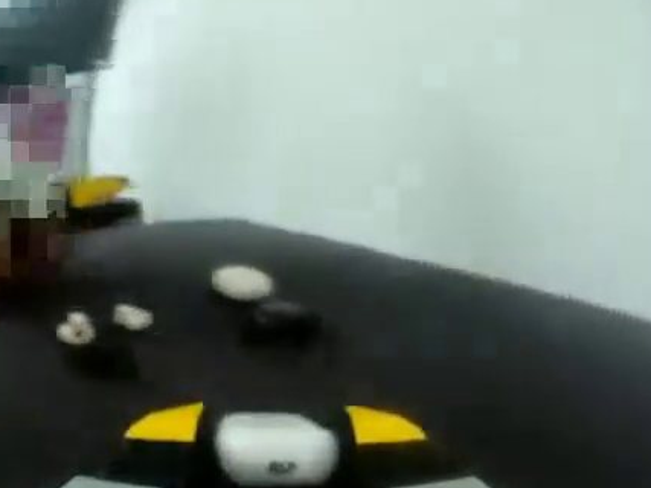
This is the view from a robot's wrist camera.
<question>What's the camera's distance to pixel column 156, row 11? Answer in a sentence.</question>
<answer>Seen from the camera, pixel column 156, row 11 lies at a depth of 100.9cm.</answer>
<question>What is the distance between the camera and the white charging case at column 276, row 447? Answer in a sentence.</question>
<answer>The photo places the white charging case at column 276, row 447 at a depth of 8.6cm.</answer>
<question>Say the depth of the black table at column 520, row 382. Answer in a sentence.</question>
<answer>Along the camera's viewing axis, the black table at column 520, row 382 is 20.0cm out.</answer>
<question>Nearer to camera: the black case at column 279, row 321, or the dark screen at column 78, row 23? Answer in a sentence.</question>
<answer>Of the dark screen at column 78, row 23 and the black case at column 279, row 321, the one nearer the lens is the black case.</answer>
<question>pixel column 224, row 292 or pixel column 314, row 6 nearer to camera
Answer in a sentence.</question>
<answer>In the depth comparison of pixel column 224, row 292 and pixel column 314, row 6, the closer one is pixel column 224, row 292.</answer>
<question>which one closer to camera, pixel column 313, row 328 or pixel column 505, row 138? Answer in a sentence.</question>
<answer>Between pixel column 313, row 328 and pixel column 505, row 138, the one that comes first in depth is pixel column 313, row 328.</answer>
